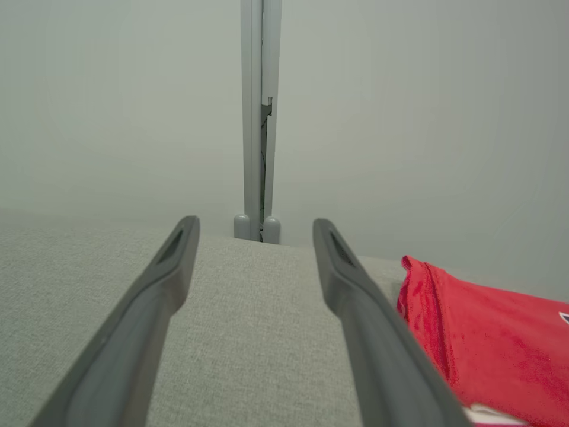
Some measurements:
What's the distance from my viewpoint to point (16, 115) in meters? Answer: 0.634
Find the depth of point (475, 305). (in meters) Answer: 0.256
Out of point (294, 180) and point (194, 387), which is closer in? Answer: point (194, 387)
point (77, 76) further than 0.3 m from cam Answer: Yes
